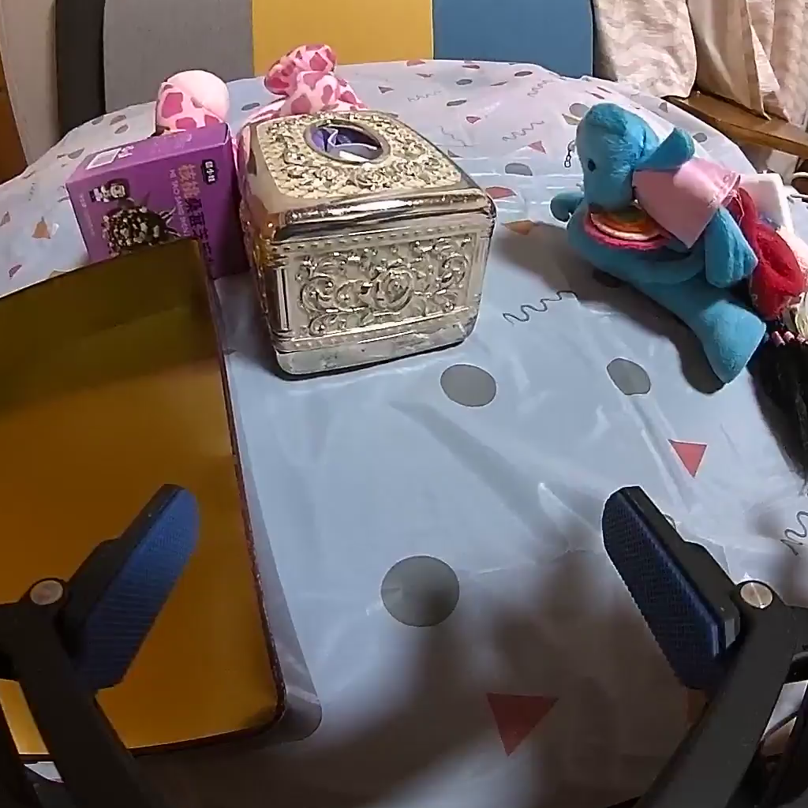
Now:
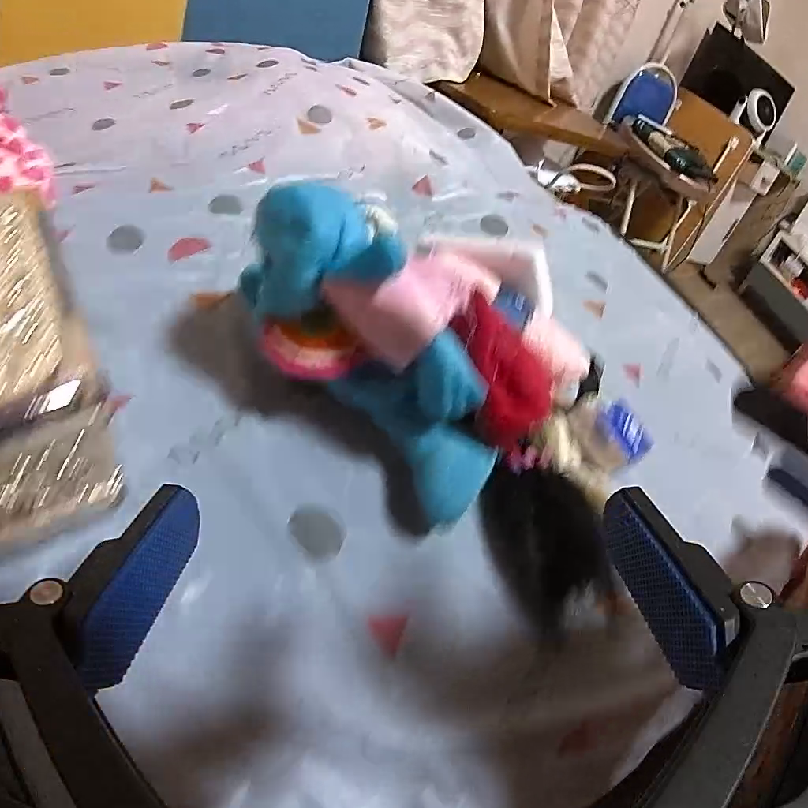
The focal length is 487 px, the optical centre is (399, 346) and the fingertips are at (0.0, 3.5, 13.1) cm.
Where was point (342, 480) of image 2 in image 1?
[646, 348]
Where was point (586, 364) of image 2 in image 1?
out of view
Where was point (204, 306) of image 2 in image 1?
[517, 231]
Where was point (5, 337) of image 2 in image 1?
[411, 163]
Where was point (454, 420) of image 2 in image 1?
[734, 287]
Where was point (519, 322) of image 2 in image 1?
[771, 227]
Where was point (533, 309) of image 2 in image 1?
[779, 226]
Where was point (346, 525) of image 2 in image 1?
[652, 378]
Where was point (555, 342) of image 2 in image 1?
[800, 247]
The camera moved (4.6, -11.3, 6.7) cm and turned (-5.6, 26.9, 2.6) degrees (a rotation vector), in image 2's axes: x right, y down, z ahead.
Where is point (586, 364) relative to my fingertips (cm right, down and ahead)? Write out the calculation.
Same point in image 1: out of view, so can't triangulate
Estimated depth ≈ 29.8 cm
Right of the camera ≈ 12.1 cm
Down from the camera ≈ 1.2 cm
Offset = (right, down, depth) - fingertips = (12.1, 1.2, 29.8) - (0.0, 3.5, 13.1) = (12.1, -2.3, 16.7) cm
Between the fingers? no
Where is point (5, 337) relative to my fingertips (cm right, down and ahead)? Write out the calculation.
Same point in image 1: (411, 163)
Lens distortion: significant, but it mostly cancels in the depth
Without the rotation = (411, 163) rotated by (5.6, -26.9, -2.6) degrees = (150, 86)
Parallax in y = 86 - 337 = -251 px
Pixels from centre = 86 - 346 = -260 px
Depth = (focal length × move down - pixels from centre × move ahead) / parallax = (487 × (-11.3) - (-260) × 6.7) / (-251) = (-5503.1 - (-1742)) / (-251) = -3761.1 / (-251) = 15.0 cm
Right of the camera ≈ -16.1 cm
Down from the camera ≈ -0.4 cm
Offset = (right, down, depth) - fingertips = (-16.1, -0.4, 15.0) - (0.0, 3.5, 13.1) = (-16.1, -3.9, 1.9) cm
Between the fingers? no
